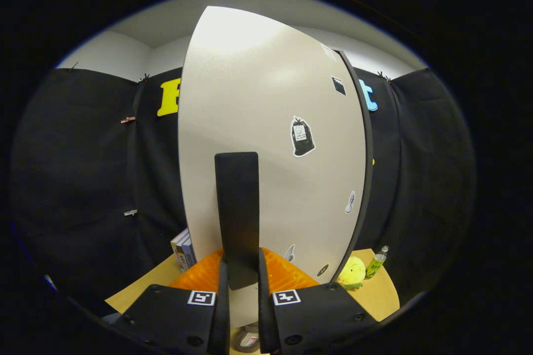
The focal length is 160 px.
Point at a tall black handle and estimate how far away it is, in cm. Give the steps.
Pixel: (237, 197)
Endpoints: (219, 221), (259, 220)
Apparent size = √((259 - 219)² + (221 - 220)²) = 40 px
Actual size ≈ 3.0 cm
Depth = focal length · actual size / apparent size = 160 · 3.0 / 40 = 12.0 cm
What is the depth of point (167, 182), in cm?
81.5
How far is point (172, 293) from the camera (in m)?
0.063
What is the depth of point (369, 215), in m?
0.762
